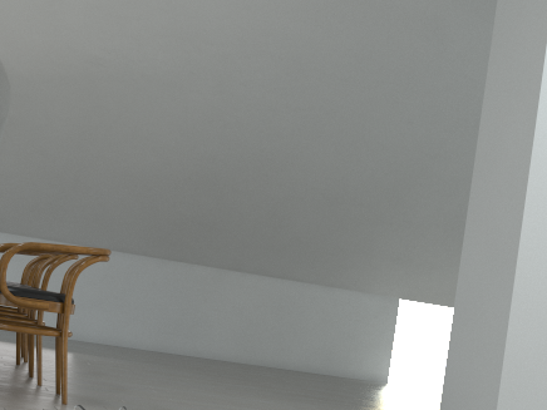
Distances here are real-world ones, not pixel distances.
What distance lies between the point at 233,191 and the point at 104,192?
3.87 feet

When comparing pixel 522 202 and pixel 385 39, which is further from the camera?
pixel 385 39

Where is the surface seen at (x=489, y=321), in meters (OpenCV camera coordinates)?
(1.30, 0.70, 6.65)

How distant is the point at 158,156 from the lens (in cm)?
986

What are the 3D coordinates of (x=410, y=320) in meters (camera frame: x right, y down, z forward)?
(3.10, 2.61, 25.00)

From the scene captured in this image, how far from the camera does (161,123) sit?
9552 millimetres

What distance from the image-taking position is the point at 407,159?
10.1 metres

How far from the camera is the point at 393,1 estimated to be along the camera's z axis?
867cm

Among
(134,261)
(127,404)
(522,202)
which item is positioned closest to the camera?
(127,404)

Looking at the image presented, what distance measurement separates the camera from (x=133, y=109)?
9401 millimetres

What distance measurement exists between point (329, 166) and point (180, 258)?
1924mm

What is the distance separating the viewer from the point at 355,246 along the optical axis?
11040mm

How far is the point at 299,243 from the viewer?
1096 cm

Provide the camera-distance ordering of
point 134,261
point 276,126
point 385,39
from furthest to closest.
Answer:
point 134,261 → point 276,126 → point 385,39

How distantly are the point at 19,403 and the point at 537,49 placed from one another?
3.74 metres

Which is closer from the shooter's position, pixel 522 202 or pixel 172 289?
pixel 522 202

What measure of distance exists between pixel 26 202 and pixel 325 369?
3520 mm

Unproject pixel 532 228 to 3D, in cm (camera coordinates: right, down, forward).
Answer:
(153, 14, 652)

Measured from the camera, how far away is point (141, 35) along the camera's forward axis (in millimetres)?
8784

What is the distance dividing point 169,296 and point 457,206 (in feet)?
9.69

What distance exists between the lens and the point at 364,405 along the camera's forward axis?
7892 millimetres

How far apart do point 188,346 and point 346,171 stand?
2454 mm
